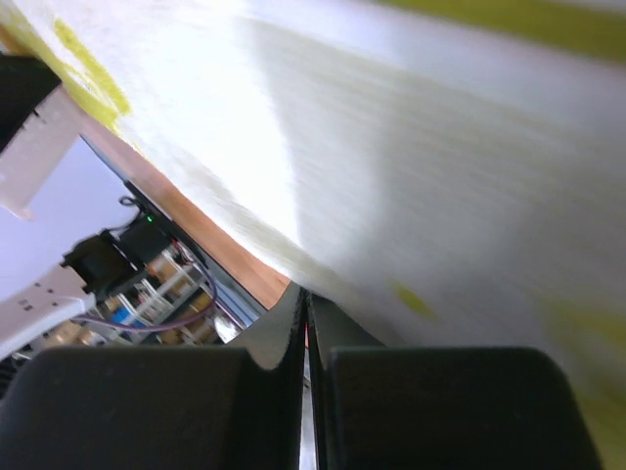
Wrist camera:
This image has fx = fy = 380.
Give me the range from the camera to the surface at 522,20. 3.8 centimetres.
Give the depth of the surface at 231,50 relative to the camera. 7.4 centimetres.
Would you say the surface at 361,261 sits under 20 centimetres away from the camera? Yep.
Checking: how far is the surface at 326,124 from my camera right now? 6.9 centimetres.
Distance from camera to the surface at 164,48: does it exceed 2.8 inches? Yep.
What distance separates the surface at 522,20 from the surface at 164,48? 8.3 centimetres.
